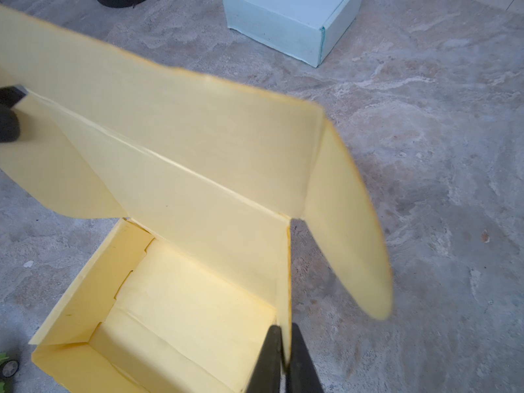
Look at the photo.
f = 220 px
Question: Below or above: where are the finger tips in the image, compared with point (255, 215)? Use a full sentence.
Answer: In the image, the finger tips are below point (255, 215).

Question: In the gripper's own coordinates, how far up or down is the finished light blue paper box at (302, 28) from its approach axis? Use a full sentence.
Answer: To line the gripper up with the finished light blue paper box in its own frame, it must move 0.151 meters up.

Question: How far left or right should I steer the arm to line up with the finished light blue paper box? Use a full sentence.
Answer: The lateral offset of the finished light blue paper box from the gripper fingertips is 0.031 meters to the right.

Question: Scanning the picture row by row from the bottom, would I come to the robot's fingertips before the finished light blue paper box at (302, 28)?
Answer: Yes.

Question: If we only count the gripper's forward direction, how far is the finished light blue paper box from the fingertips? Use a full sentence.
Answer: The gripper's remaining advance to be level with the finished light blue paper box is 0.258 meters.

